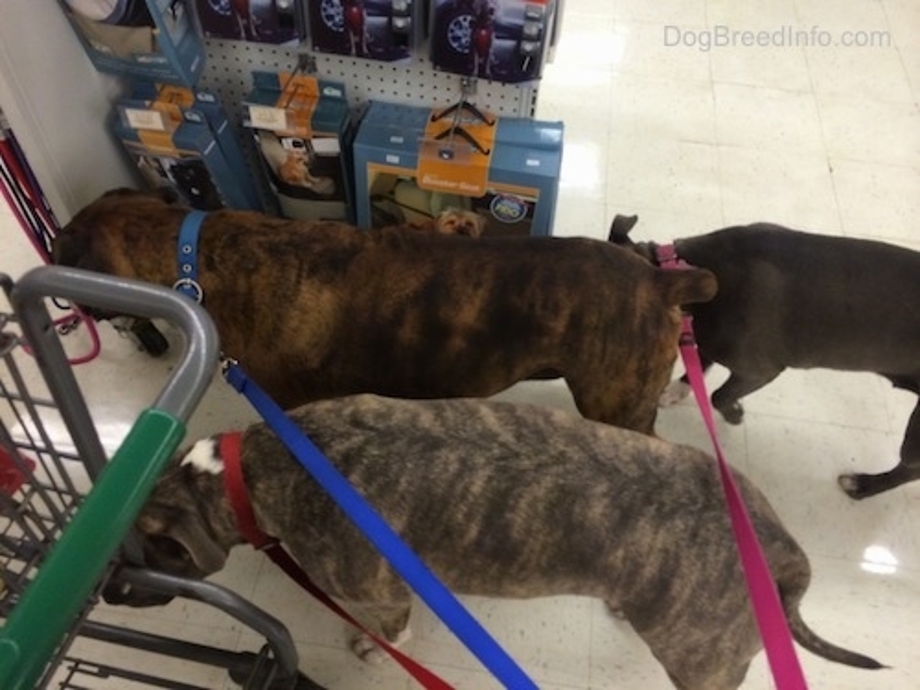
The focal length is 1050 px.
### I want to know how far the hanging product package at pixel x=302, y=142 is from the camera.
Roughly 1.92 m.

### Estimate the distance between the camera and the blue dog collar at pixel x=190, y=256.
Roughly 1.58 m.

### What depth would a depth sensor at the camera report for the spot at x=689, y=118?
Roughly 2.56 m.

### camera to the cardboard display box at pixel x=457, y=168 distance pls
Roughly 1.87 m.

